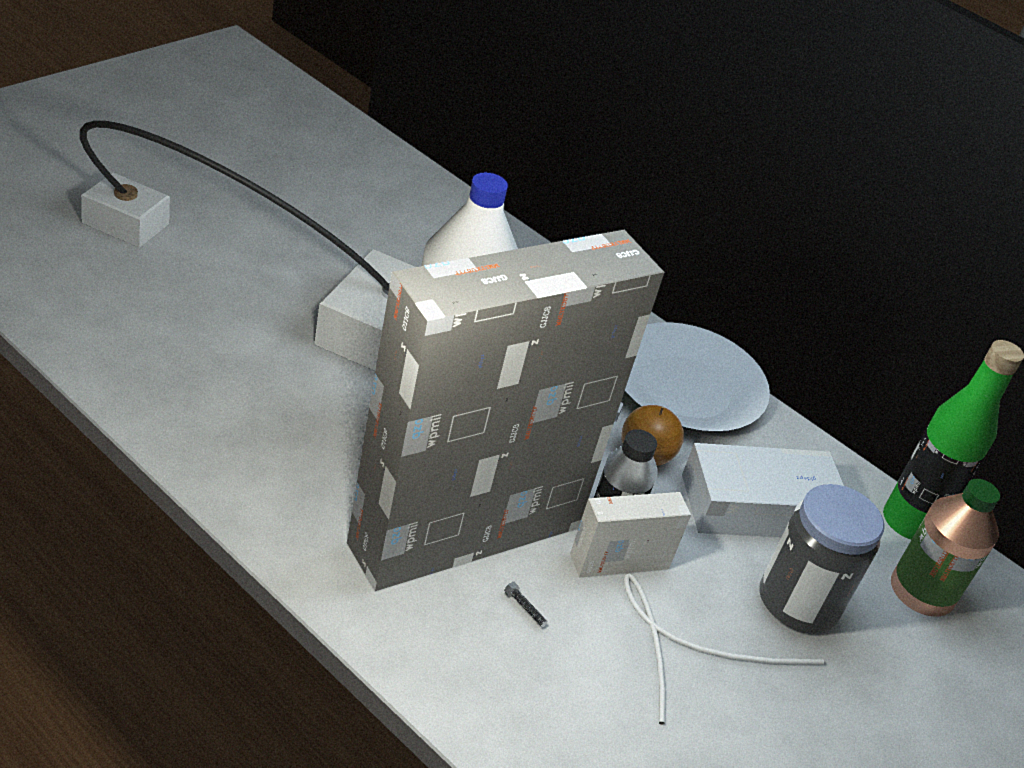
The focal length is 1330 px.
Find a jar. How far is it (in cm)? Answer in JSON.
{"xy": [821, 558], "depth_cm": 115.8}
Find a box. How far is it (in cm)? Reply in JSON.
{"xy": [495, 400], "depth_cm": 106.7}
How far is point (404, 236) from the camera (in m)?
1.569
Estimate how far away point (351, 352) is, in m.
1.376
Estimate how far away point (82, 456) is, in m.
2.017
